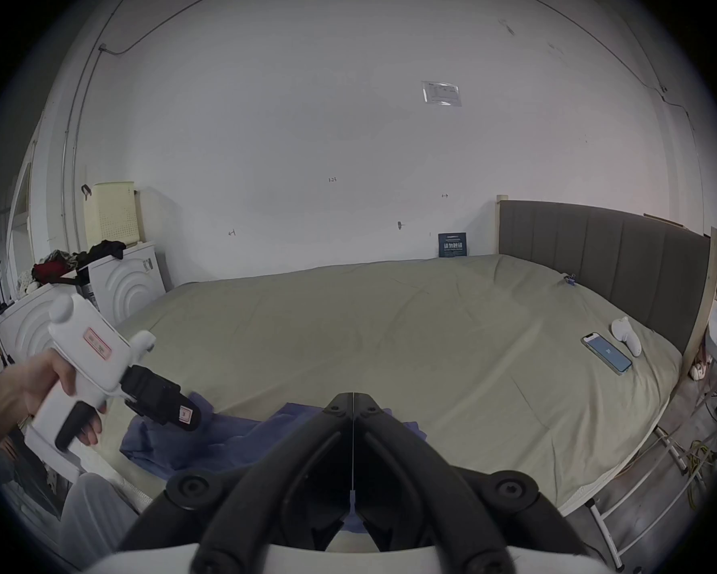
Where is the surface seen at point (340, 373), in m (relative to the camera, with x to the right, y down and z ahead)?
(-0.033, 0.158, 0.399)

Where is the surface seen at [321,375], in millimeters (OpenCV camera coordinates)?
(-68, 163, 397)

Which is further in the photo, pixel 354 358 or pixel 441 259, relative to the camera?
pixel 441 259

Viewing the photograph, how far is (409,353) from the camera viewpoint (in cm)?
43.5

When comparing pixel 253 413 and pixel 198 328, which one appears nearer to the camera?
pixel 253 413

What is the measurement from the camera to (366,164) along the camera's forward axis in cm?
110.7

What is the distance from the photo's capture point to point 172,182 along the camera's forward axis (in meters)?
1.082

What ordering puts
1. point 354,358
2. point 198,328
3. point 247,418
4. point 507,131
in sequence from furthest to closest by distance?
1. point 507,131
2. point 198,328
3. point 354,358
4. point 247,418

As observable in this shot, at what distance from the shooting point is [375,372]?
39.5 centimetres

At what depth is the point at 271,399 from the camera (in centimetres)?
34.0

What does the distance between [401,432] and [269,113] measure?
148.1cm

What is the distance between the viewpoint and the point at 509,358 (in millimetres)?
368

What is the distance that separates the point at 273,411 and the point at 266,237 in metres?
1.102

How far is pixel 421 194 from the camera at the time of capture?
115.9cm

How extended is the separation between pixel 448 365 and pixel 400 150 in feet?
3.681

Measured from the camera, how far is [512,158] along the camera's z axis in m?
1.061

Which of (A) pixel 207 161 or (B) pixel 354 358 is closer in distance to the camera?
(B) pixel 354 358

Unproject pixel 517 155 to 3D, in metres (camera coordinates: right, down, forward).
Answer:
(0.989, -0.830, 1.049)

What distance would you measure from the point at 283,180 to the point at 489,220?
1.207 meters

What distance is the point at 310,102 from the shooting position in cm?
98.0

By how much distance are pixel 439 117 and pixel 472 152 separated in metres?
0.273

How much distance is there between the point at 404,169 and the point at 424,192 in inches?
6.53

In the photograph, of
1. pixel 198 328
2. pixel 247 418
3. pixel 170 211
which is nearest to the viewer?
pixel 247 418
